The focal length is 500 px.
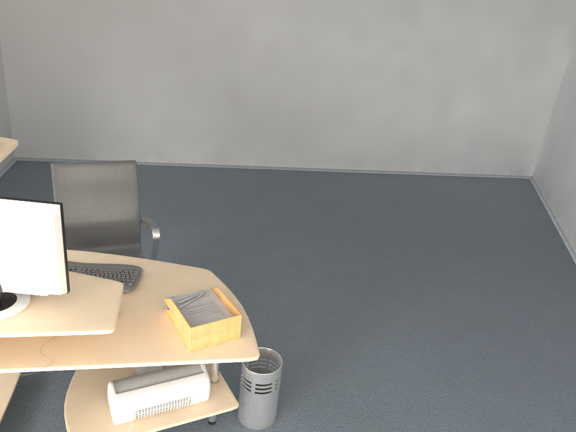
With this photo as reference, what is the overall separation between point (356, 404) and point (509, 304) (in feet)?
6.08

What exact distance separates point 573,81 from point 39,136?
657 centimetres

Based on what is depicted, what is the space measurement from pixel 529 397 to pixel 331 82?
435 centimetres

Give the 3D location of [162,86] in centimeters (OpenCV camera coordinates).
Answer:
(-148, -153, 588)

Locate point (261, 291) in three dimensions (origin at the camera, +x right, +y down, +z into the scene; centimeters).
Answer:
(-20, 57, 382)

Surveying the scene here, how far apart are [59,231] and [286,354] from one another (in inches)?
70.2

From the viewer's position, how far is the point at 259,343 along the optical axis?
3.24 meters

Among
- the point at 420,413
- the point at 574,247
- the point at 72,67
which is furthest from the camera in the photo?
the point at 72,67

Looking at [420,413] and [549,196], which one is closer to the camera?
[420,413]

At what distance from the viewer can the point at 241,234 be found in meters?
4.67

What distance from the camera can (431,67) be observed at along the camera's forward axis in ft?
21.0

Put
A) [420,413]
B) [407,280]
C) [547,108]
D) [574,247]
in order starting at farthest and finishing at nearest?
[547,108] → [574,247] → [407,280] → [420,413]

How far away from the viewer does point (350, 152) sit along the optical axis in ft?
21.9

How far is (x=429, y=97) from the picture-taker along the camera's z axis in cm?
656

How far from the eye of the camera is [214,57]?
5.86m

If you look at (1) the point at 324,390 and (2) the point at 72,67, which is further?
(2) the point at 72,67

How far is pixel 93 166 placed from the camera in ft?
9.81

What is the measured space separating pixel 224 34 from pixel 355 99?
182 centimetres

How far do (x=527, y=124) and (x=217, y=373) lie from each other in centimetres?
621

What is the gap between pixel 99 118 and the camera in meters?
5.90

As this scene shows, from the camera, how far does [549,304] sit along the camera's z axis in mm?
4065

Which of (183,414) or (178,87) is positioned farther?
(178,87)

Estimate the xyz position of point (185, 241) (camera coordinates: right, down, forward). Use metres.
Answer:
(-0.92, 0.22, 4.45)
